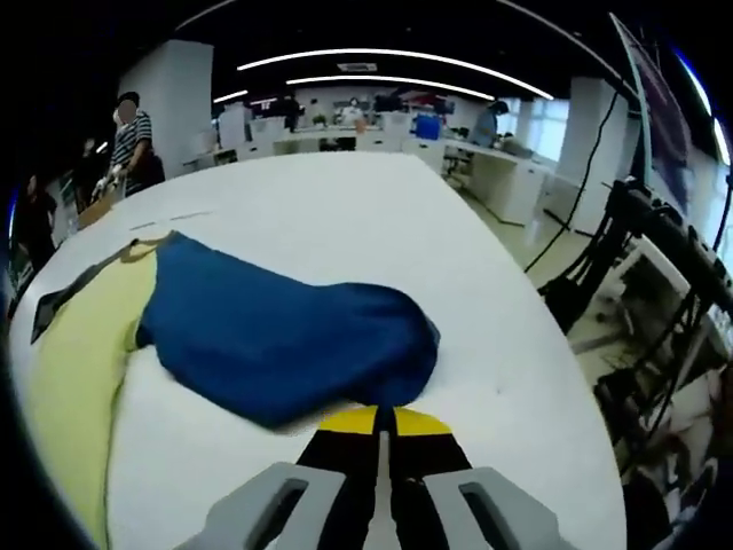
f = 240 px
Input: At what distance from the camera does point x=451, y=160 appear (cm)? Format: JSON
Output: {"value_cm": 314.6}
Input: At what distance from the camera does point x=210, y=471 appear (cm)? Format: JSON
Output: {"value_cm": 8.1}
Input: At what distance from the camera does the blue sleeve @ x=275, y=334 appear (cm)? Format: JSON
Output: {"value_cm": 15.0}
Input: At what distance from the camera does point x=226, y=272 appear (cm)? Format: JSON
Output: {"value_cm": 19.9}
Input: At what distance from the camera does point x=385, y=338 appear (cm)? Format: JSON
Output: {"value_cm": 14.4}
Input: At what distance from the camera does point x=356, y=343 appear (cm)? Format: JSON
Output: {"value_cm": 14.5}
